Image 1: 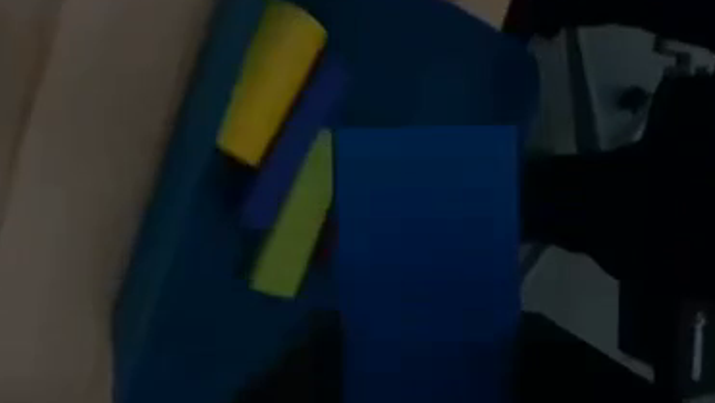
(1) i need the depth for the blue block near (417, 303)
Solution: 91 millimeters
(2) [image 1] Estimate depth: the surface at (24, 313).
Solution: 241 millimeters
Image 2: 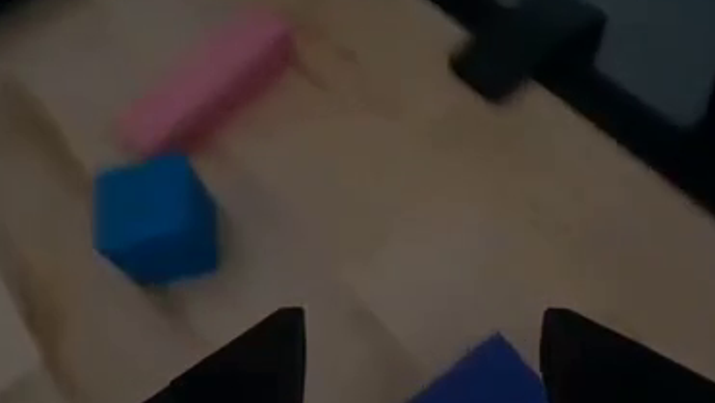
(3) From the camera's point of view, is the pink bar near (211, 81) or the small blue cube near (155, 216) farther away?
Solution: the pink bar
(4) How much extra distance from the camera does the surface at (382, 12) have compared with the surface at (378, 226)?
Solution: 49 millimeters
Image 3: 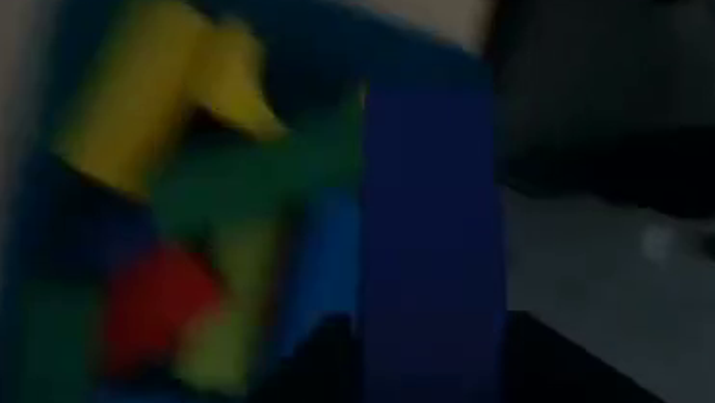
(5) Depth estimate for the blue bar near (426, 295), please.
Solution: 97 millimeters
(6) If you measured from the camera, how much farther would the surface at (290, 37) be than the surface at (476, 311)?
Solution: 106 millimeters
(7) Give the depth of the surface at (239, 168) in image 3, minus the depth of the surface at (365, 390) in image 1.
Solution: 99 millimeters
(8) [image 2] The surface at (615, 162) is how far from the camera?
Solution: 213 millimeters
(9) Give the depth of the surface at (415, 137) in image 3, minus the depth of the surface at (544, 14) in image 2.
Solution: -130 millimeters
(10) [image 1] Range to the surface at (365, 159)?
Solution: 91 millimeters
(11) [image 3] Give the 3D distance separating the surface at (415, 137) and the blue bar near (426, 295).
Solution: 29 millimeters
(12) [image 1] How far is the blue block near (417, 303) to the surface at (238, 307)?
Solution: 196 millimeters
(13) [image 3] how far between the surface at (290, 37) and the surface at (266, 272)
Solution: 77 millimeters
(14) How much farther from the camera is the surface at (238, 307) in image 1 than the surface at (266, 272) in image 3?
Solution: 67 millimeters
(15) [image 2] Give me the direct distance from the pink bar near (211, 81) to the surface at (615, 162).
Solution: 150 millimeters
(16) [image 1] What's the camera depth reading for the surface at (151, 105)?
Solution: 246 millimeters
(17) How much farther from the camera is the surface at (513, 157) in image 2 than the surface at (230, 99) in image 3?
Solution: 34 millimeters
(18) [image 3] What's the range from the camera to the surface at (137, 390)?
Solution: 212 millimeters
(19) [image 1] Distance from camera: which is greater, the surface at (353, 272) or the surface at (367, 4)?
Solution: the surface at (367, 4)
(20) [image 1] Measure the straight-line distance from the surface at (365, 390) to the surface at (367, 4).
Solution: 208 millimeters
